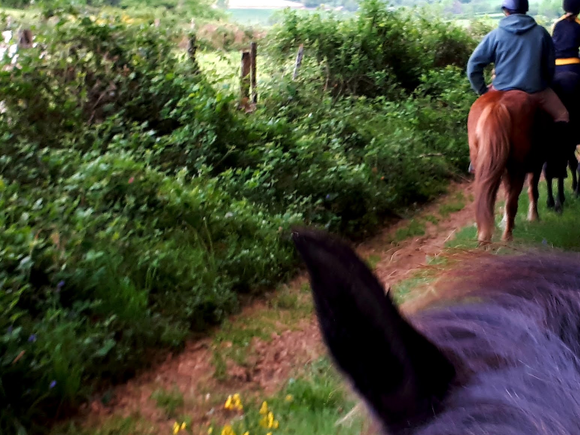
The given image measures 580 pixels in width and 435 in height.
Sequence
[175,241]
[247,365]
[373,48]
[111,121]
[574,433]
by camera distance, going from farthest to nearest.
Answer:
[373,48]
[111,121]
[175,241]
[247,365]
[574,433]

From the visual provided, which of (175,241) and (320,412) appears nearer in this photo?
(320,412)

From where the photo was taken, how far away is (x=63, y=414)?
196 inches

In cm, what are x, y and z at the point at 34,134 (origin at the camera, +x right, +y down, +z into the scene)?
(-230, -79, 760)

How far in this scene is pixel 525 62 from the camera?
24.2 feet

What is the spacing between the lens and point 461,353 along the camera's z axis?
1263 mm

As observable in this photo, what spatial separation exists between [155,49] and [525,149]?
456 centimetres

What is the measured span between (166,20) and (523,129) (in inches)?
211

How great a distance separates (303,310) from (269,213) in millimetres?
1720

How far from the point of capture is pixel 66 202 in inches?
252

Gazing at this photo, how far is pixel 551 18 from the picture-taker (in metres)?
26.5

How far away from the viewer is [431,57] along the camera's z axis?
1613 centimetres

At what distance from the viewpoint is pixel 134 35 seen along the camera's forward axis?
9206mm

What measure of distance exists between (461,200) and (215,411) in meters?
6.12

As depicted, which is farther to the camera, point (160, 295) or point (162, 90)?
point (162, 90)

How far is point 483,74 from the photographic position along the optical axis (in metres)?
7.84

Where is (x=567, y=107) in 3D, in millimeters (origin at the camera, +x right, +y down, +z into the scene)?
(3663, -1441, 9570)

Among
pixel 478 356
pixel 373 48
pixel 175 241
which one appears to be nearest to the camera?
pixel 478 356

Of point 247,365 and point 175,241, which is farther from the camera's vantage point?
point 175,241

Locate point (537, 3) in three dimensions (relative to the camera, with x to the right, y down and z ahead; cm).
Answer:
(497, -429, 1453)

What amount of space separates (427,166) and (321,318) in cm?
1000

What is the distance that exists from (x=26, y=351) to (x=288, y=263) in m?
2.80

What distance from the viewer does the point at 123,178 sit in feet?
23.6
